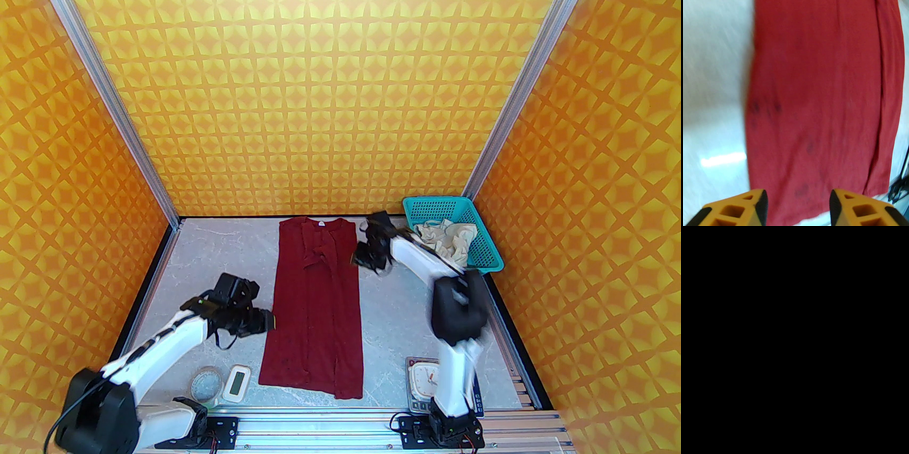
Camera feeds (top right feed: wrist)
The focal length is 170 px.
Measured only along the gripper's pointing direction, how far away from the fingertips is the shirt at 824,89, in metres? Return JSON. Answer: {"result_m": 0.113}
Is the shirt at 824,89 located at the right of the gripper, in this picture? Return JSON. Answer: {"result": true}
